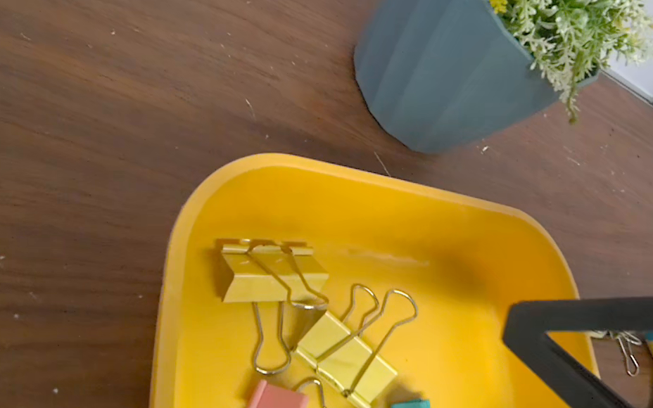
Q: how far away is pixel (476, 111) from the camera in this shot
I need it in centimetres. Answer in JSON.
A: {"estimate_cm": 28.4}
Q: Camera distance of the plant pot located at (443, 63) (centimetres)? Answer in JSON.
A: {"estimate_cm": 26.5}
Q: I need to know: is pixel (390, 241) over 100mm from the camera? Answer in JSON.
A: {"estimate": true}
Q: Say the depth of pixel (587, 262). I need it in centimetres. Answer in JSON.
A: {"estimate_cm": 42.6}
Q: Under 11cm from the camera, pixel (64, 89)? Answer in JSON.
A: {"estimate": false}
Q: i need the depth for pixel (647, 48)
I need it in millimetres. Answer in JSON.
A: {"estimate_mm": 246}
